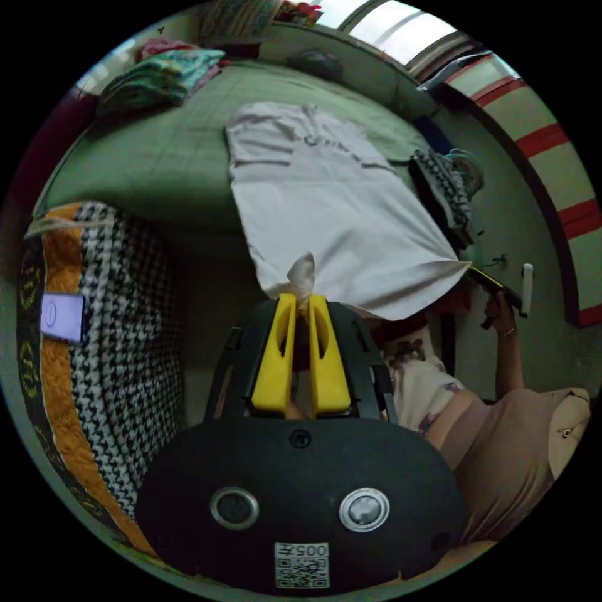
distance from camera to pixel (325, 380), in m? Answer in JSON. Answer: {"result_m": 0.070}
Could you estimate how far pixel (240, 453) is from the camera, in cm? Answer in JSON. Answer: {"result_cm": 4.1}
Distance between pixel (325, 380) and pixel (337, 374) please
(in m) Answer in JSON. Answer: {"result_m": 0.007}
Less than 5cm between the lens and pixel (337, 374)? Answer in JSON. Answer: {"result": false}
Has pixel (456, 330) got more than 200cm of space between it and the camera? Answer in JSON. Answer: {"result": false}
